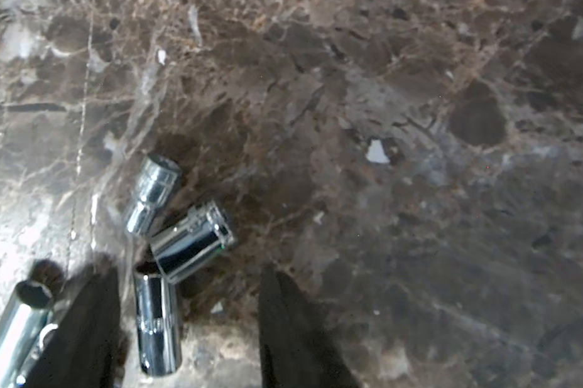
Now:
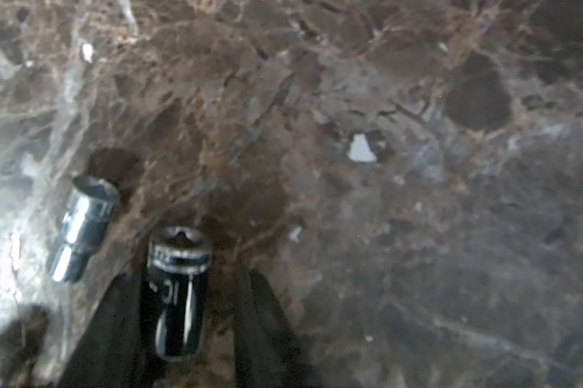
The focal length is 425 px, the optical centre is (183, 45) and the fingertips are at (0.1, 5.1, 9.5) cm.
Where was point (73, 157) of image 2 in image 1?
[144, 138]
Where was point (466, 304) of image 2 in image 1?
[461, 292]
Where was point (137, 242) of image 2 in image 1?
[189, 211]
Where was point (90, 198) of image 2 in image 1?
[161, 167]
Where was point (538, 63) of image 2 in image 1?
[530, 94]
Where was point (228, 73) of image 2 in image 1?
[271, 82]
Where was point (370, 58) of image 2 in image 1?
[388, 78]
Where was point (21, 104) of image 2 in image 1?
[108, 93]
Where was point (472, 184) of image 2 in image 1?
[470, 190]
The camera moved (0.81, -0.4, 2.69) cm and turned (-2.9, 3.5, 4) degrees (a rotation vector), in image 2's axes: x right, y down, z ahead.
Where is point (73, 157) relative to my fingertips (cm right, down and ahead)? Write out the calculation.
Match in image 1: (144, 138)
Lens distortion: small
With the camera's turn undone = (144, 138) rotated by (2.9, -3.5, -4) degrees = (124, 120)
Parallax in x = 124 - 73 = 51 px
Pixels from centre = 124 - 183 = -59 px
Depth = (focal length · move right - pixels from centre · move ahead) / parallax = (425 · 0.81 - (-59) · 2.69) / 51 = (344.25 - (-158.71)) / 51 = 502.96 / 51 = 9.9 cm
Right of the camera ≈ -2.5 cm
Down from the camera ≈ 2.4 cm
Offset = (right, down, depth) - fingertips = (-2.5, 2.4, 9.9) - (0.1, 5.1, 9.5) = (-2.6, -2.7, 0.4) cm
Would closing now pinch that exact spot? no
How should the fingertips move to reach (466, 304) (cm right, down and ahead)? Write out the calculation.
Match in image 1: (461, 292)
Lens distortion: small
With the camera's turn undone = (461, 292) rotated by (2.9, -3.5, -4) degrees = (433, 238)
Parallax in y = 238 - 304 = -66 px
Pixels from centre = 238 - 45 = 193 px
Depth = (focal length · move down - pixels from centre · move ahead) / parallax = (425 · (-0.4) - 193 · 2.69) / (-66) = (-170 - 519.17) / (-66) = -689.17 / (-66) = 10.4 cm
Right of the camera ≈ 7.0 cm
Down from the camera ≈ 5.9 cm
Offset = (right, down, depth) - fingertips = (7.0, 5.9, 10.4) - (0.1, 5.1, 9.5) = (6.9, 0.8, 0.9) cm
Would closing now pinch that exact spot? no
